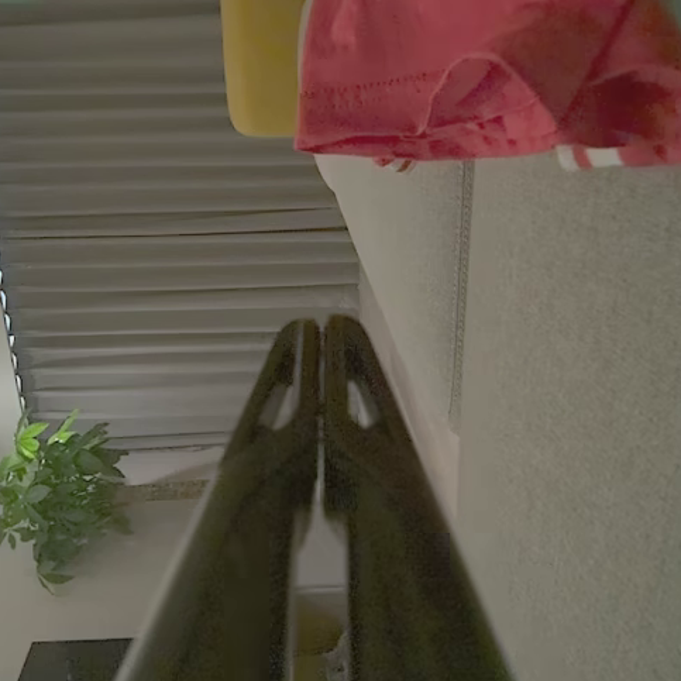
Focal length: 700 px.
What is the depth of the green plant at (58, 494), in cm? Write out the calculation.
Physical span ≈ 76.1 cm
Edge pixels: (51, 425), (67, 579)
Span in pixels = √((67 − 51)² + (579 − 425)²) = 155 px
Depth = focal length × physical span ÷ span in pixels = 700 × 76.1 ÷ 155 = 343.7 cm
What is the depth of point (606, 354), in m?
0.222
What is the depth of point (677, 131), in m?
0.147
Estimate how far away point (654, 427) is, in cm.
19.8
